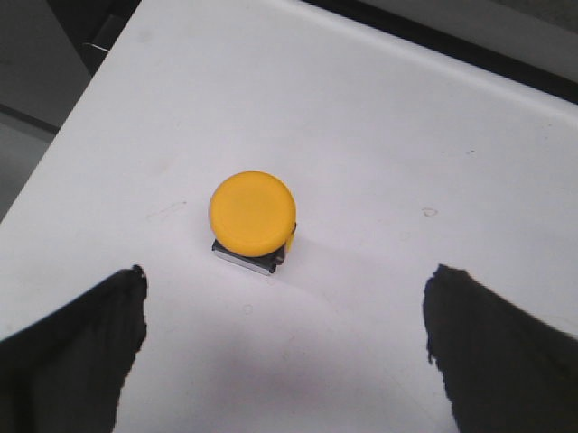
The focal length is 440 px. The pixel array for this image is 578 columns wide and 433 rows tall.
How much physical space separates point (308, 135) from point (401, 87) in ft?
0.25

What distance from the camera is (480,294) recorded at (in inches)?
3.53

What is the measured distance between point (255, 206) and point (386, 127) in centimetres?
13.8

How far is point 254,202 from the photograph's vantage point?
190 millimetres

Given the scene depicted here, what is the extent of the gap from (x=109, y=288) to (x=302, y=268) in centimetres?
17.2

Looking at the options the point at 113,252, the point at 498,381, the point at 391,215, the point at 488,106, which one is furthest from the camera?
the point at 488,106

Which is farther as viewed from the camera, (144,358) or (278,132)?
(278,132)

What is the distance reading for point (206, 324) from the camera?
0.799 feet

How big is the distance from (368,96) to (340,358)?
0.17 m

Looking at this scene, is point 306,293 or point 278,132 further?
point 278,132

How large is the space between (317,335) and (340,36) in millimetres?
201

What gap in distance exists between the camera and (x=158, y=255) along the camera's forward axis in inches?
9.97

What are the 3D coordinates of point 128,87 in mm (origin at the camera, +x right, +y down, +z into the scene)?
(-103, -70, 285)

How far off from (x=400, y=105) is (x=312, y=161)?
0.07m

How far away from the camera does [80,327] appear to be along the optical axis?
7.9cm

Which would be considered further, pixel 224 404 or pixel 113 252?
pixel 113 252

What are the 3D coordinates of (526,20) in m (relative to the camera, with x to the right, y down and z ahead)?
(0.144, -0.107, 0.272)

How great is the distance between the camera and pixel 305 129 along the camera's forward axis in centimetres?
28.6

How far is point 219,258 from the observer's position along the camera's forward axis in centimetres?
25.6

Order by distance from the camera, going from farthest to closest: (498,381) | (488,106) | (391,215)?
(488,106) → (391,215) → (498,381)

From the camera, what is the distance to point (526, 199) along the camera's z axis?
0.930ft

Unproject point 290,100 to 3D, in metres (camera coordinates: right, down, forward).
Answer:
(0.000, -0.063, 0.292)

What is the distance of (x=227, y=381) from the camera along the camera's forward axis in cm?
23.5
